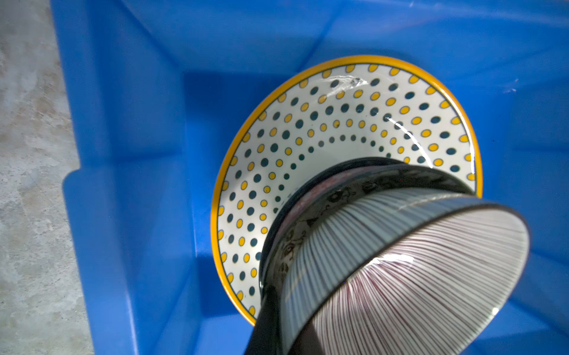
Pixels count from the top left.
Q: Depth estimate for pixel x=52, y=178, please. Answer in centimetres.
A: Estimated at 16.2 centimetres.
Q: How far is pixel x=453, y=125 from where the picture was taken? Answer in centimetres.
A: The camera is 14.4 centimetres from pixel x=453, y=125.
Q: what is distance of pixel x=272, y=201 to the camera
Answer in centimetres.
A: Estimated at 15.3 centimetres.
